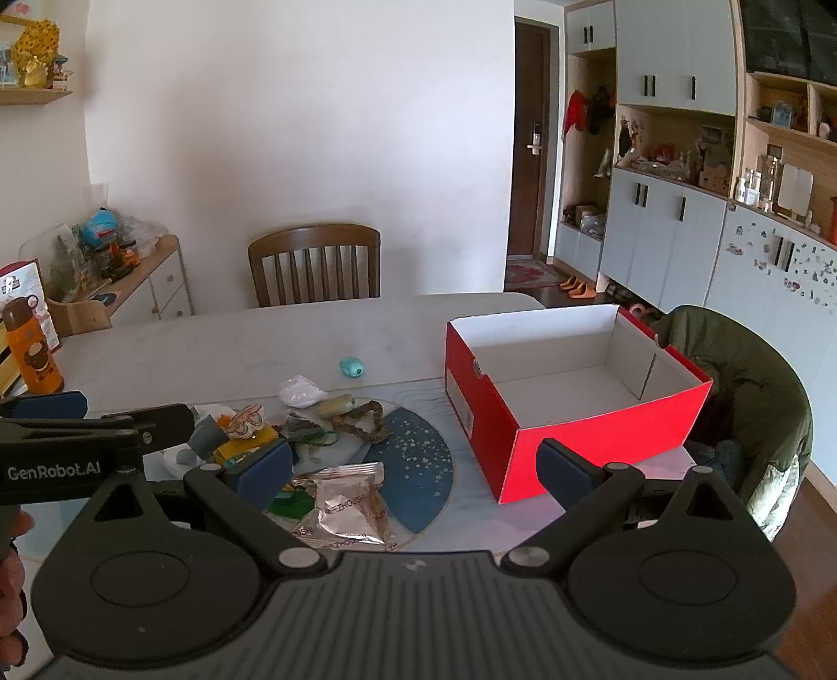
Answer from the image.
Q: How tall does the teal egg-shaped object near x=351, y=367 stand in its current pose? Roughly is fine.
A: 20 mm
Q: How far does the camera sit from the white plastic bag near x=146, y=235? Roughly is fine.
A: 1087 mm
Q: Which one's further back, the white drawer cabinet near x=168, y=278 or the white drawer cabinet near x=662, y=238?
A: the white drawer cabinet near x=662, y=238
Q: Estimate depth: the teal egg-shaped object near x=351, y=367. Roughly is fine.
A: 561 mm
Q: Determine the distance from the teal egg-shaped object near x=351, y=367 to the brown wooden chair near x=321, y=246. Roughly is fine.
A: 827 mm
